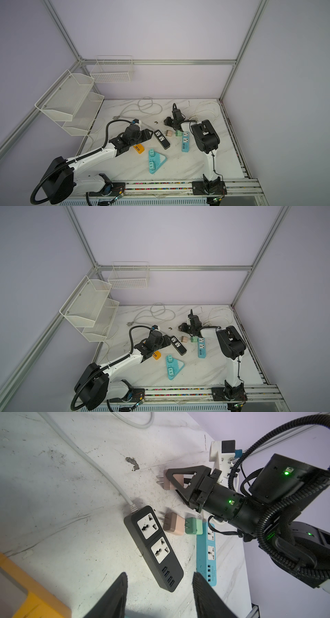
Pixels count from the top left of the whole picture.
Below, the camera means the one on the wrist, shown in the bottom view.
(1) I need the width of the black power strip at <153, 547>. I need it in cm.
Solution: roughly 5.6cm
(2) How far is the black power strip at <153, 547> from me, looking through this camera? I need it in cm.
Solution: roughly 21.0cm
(3) How long is it, the black power strip at <153, 547>? I need it in cm.
Solution: roughly 15.8cm
